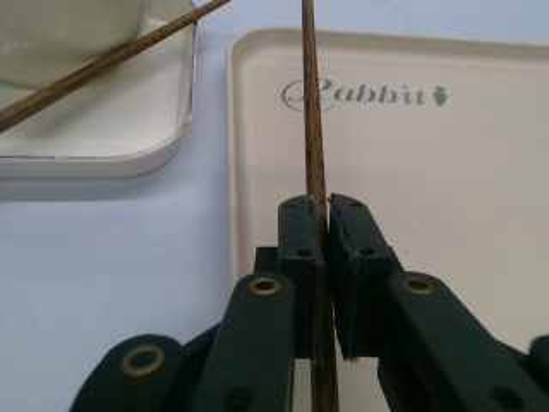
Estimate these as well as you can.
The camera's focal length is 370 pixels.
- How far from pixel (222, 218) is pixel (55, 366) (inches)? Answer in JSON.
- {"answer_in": 2.9}
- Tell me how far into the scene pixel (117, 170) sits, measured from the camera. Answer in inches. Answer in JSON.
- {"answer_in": 5.8}
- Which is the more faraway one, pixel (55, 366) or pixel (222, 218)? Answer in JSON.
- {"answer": "pixel (222, 218)"}
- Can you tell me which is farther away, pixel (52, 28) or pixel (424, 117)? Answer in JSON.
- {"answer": "pixel (424, 117)"}
